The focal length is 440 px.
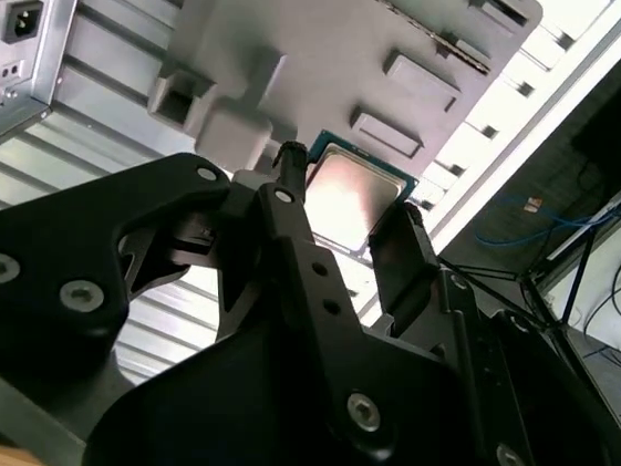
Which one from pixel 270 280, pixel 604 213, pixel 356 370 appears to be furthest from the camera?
pixel 604 213

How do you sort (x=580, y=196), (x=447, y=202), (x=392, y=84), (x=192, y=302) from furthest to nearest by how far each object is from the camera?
(x=580, y=196) > (x=192, y=302) > (x=447, y=202) > (x=392, y=84)

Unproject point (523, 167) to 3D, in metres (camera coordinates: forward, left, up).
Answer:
(1.274, -0.626, 0.192)

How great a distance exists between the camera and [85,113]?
347 mm

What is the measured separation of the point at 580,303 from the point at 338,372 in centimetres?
158.3

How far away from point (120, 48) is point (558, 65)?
32.3cm

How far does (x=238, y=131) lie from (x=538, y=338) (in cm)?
14.5

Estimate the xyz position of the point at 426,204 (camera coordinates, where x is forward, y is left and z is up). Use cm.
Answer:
(38.5, -10.3, 2.5)

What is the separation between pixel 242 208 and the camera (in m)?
0.111

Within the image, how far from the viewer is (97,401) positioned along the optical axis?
0.205 ft

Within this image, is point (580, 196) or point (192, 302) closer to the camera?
point (192, 302)

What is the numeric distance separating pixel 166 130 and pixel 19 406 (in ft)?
1.052

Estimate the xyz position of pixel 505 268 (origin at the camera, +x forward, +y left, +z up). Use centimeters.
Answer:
(149.0, -66.8, -12.1)

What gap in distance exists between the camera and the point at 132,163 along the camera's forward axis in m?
0.371

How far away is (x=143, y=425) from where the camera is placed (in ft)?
0.180

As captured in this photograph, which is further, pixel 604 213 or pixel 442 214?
pixel 604 213

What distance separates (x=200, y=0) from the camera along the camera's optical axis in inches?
11.60

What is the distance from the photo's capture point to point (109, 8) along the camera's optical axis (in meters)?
0.304

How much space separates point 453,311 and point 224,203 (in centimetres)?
6.1

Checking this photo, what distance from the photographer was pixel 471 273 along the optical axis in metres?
1.407

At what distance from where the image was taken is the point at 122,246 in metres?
0.083

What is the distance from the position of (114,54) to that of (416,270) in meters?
0.298

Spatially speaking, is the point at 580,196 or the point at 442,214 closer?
the point at 442,214
